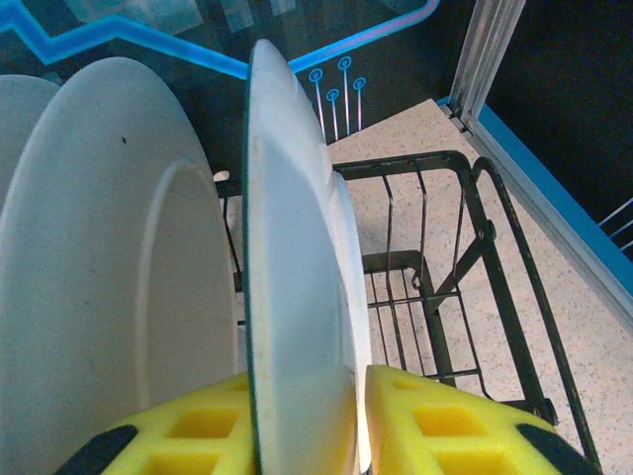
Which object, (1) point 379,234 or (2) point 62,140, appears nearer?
(2) point 62,140

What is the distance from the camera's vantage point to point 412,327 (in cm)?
43.6

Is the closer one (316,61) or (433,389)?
(433,389)

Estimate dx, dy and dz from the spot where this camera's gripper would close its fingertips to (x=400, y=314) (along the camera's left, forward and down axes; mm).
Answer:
(-93, 352, 49)

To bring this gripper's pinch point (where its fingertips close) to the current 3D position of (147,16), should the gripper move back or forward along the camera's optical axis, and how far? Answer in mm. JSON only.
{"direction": "forward", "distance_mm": 219}

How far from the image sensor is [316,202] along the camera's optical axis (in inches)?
3.45

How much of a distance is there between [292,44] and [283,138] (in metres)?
0.36

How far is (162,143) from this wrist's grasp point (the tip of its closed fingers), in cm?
9.2

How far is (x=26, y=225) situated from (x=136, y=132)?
5.1 centimetres

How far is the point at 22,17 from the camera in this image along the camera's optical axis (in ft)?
0.91

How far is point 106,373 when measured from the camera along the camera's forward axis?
8.5 cm

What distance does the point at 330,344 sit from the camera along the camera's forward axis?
0.270ft

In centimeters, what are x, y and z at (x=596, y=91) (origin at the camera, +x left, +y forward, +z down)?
(-29.2, 40.1, -15.7)

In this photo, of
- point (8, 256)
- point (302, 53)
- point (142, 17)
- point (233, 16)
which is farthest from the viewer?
point (302, 53)

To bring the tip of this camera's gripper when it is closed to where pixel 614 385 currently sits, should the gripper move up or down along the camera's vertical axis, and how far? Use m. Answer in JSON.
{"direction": "down", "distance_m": 0.114}

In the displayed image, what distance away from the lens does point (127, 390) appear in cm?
9.3

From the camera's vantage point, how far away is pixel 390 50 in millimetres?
455

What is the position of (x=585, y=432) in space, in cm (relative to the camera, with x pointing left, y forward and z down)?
(-10.3, 14.8, 7.4)

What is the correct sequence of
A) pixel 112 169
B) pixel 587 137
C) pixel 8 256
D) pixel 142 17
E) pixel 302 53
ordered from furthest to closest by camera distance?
pixel 587 137 > pixel 302 53 > pixel 142 17 > pixel 112 169 > pixel 8 256

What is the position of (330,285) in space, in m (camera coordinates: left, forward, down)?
(-0.003, 0.088, 0.010)

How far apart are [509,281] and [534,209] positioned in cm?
13.1

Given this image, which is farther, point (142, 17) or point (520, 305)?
point (520, 305)

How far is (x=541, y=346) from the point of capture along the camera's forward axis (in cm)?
41.7

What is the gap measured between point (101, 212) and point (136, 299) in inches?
0.99

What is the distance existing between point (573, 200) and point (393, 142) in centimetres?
24.4

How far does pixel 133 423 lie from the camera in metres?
0.07

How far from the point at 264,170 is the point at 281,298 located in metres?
0.02
